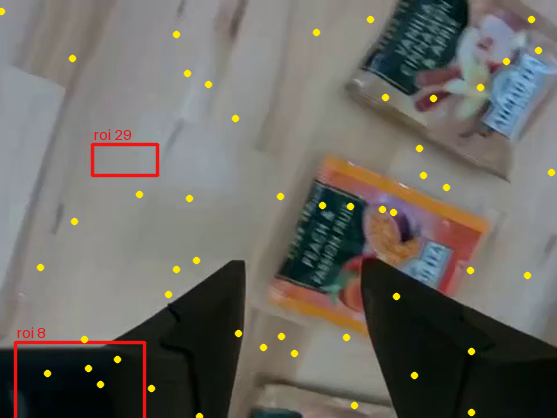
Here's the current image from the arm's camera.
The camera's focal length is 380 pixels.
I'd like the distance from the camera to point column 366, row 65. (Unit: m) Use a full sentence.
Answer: From the lens, point column 366, row 65 is about 0.145 m away.
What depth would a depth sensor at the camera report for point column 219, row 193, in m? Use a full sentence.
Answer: Seen from the camera, point column 219, row 193 lies at a depth of 0.149 m.
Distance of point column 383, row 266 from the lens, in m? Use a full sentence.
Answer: From the lens, point column 383, row 266 is about 0.100 m away.
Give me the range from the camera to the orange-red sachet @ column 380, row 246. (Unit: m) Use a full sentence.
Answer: In this image, the depth of the orange-red sachet @ column 380, row 246 is roughly 0.154 m.
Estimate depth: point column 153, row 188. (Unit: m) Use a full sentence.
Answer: Point column 153, row 188 has a depth from the camera of 0.148 m.
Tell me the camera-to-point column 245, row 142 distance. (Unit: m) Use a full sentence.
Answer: The camera is separated from point column 245, row 142 by 0.147 m.
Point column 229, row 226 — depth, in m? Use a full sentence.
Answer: Point column 229, row 226 is at a depth of 0.151 m.
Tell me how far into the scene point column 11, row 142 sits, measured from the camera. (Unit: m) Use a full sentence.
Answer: From the viewpoint of this photo, point column 11, row 142 is 0.143 m away.
